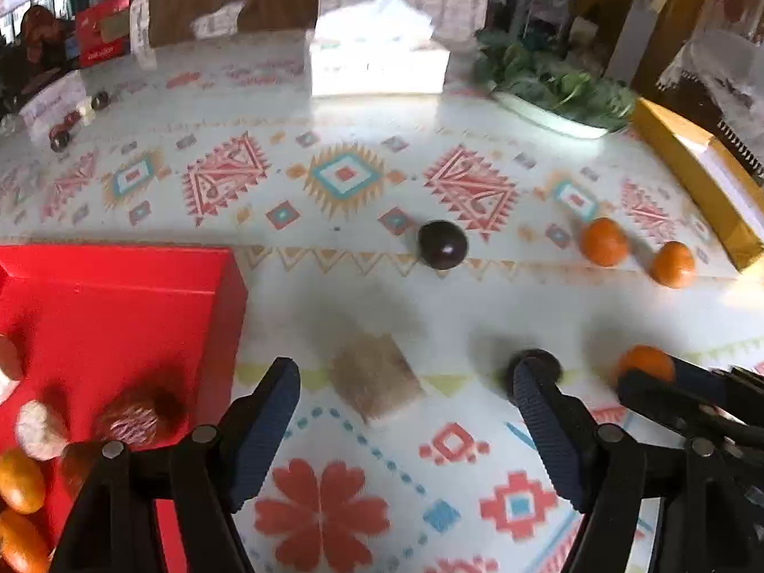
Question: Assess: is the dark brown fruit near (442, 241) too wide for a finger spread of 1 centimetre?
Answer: Yes

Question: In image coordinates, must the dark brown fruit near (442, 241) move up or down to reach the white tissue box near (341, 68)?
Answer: Up

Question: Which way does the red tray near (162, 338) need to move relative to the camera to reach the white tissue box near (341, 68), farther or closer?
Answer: Farther

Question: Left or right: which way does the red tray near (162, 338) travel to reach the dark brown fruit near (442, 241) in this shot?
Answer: Right

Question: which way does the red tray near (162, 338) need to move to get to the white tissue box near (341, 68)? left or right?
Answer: Right

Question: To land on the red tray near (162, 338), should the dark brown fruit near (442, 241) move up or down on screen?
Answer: Down

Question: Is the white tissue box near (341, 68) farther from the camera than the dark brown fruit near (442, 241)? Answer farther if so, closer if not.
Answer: Farther

